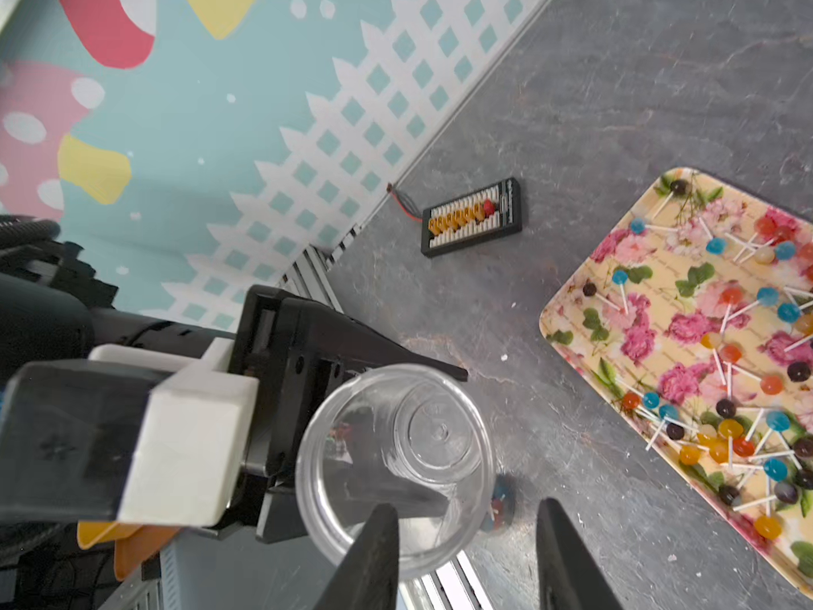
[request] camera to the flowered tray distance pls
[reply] 14.4in
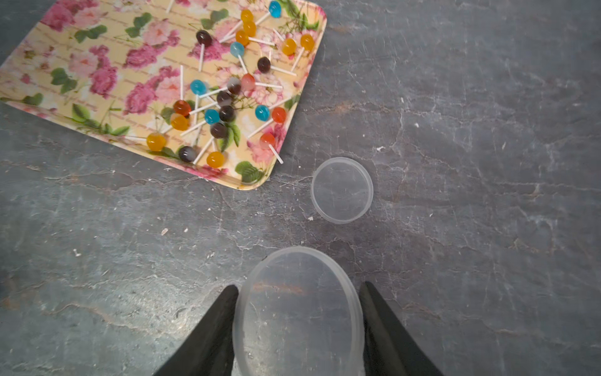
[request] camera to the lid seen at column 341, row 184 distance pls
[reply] 7.7in
